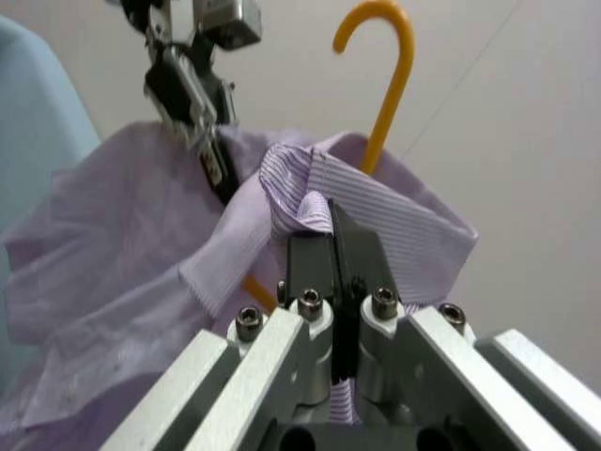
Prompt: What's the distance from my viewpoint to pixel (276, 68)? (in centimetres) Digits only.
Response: 87.3

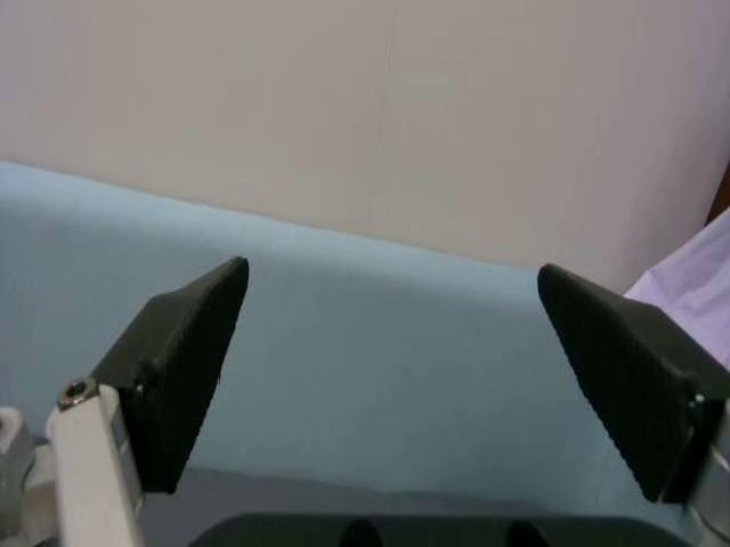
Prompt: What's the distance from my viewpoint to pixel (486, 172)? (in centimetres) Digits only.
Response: 75.2

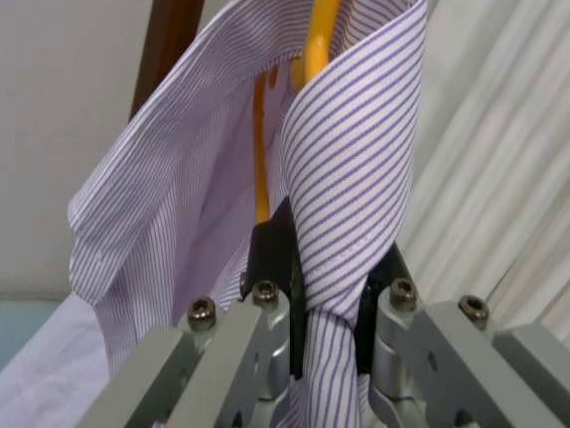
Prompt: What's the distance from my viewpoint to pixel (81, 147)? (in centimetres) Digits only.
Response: 41.5

